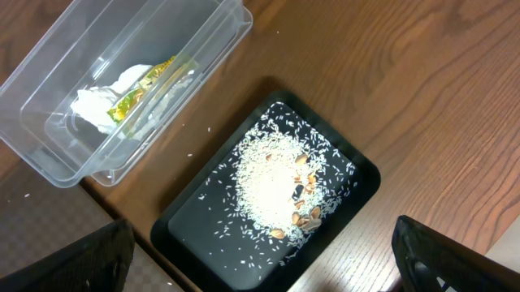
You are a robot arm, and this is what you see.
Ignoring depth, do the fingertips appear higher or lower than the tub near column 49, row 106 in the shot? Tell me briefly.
In the shot, the fingertips appear lower than the tub near column 49, row 106.
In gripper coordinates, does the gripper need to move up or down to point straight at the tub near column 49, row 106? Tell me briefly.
Move the gripper down.
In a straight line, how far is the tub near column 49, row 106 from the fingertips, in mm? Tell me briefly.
My estimate: 385 mm.
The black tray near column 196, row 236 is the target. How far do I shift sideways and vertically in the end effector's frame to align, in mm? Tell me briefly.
Move 90 mm left and 206 mm down.
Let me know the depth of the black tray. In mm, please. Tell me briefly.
379 mm.
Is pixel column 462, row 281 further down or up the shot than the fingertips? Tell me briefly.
Pixel column 462, row 281 is further down in the shot.
